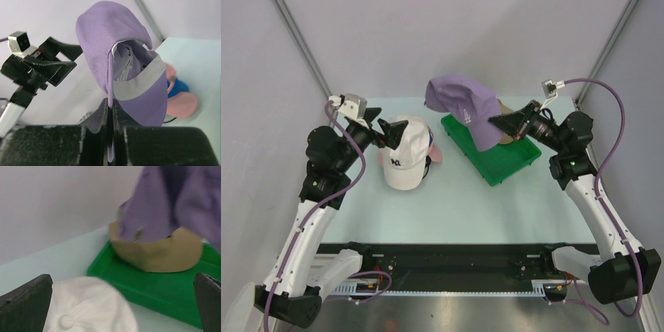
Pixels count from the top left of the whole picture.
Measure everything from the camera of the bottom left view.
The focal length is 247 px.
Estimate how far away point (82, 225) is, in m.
0.755
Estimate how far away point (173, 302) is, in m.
0.625
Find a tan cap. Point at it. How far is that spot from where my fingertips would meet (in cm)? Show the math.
Where the fingertips would meet: pixel (121, 279), depth ≈ 14.9 cm
Tan cap: pixel (157, 254), depth ≈ 69.1 cm
Ahead = object depth − fingertip depth = 69.1 − 14.9 = 54.2 cm
Right of the fingertips ≈ 9.4 cm
Down from the fingertips ≈ -0.8 cm
Distance = √(ahead² + right² + down²) = √(54.2² + 9.4² + (-0.8)²) = 55.0 cm
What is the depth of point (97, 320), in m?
0.299
